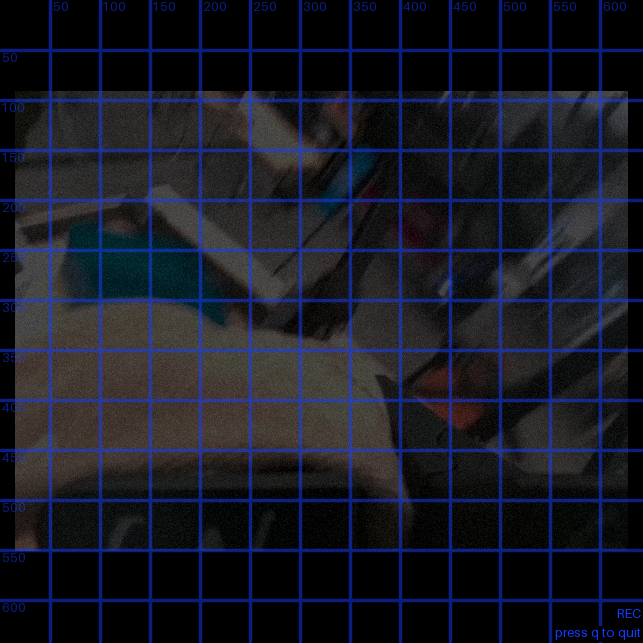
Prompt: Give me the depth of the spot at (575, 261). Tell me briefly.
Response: Roughly 4.09 m from the viewpoint.

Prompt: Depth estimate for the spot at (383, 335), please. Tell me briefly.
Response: 3.30 m or so.

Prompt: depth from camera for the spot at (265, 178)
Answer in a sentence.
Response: The depth is 3.70 m.

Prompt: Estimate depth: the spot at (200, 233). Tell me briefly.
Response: Depth: 0.84 m.

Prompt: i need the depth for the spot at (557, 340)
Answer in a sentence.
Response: I'd say 4.32 m.

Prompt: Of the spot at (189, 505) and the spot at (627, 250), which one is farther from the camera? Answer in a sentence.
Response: I'd go with the spot at (627, 250).

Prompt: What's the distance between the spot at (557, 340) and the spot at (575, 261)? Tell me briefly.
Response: 0.84 m

